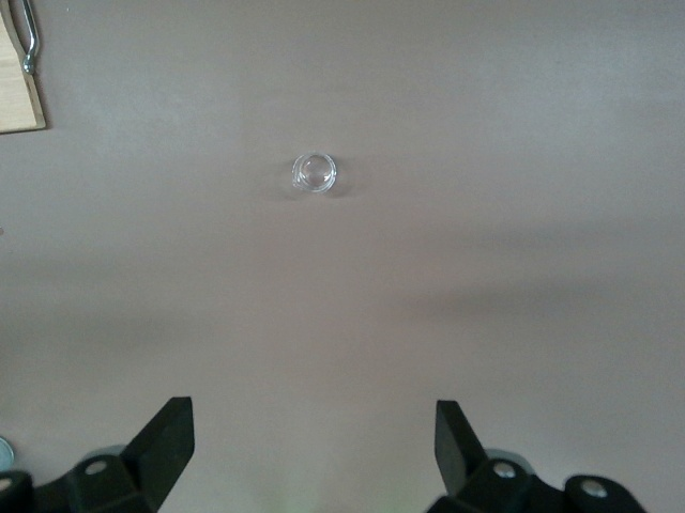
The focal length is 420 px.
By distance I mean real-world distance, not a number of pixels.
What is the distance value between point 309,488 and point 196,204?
0.459 m

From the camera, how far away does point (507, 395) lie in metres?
0.599

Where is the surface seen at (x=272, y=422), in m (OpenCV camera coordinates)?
(-0.106, 0.241, 0.605)

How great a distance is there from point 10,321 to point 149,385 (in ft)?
0.673

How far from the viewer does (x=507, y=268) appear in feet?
1.814

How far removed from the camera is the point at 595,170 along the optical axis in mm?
523

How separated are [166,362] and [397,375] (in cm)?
32.7

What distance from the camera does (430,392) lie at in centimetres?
59.6

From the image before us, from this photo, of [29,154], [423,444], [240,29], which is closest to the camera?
[240,29]

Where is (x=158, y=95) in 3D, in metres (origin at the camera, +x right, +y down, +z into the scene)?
(-0.224, -0.196, 0.496)

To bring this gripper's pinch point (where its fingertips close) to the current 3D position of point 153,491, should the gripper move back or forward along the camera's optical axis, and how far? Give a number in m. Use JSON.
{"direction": "back", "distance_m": 0.043}

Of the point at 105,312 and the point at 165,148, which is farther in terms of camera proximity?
the point at 105,312

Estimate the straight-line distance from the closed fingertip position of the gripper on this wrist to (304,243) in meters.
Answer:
0.388

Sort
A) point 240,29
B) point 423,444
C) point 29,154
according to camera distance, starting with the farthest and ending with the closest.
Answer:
point 423,444 → point 29,154 → point 240,29

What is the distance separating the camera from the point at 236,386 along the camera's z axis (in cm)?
59.0

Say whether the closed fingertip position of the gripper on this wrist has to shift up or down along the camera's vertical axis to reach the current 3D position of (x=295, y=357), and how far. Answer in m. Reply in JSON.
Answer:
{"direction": "down", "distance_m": 0.079}

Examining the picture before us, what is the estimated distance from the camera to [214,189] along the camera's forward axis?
1.717 feet

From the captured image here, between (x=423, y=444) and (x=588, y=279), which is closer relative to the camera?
(x=588, y=279)

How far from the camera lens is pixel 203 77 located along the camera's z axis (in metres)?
0.492

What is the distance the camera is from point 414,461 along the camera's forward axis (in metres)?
0.624

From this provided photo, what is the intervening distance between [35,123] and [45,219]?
0.120 metres

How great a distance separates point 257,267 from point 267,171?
0.126 metres

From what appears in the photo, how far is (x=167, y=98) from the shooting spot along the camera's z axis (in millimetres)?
497

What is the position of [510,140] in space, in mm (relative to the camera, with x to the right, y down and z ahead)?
(205, -147, 513)

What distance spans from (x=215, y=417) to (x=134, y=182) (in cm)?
34.8

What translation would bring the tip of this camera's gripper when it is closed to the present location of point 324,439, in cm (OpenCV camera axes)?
(-1.9, 21.0, 44.9)

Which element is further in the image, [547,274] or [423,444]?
[423,444]
